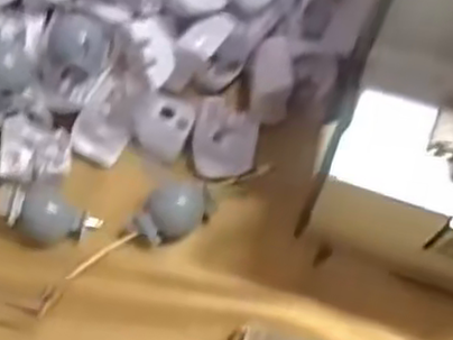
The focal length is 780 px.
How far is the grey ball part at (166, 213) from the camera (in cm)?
35.1
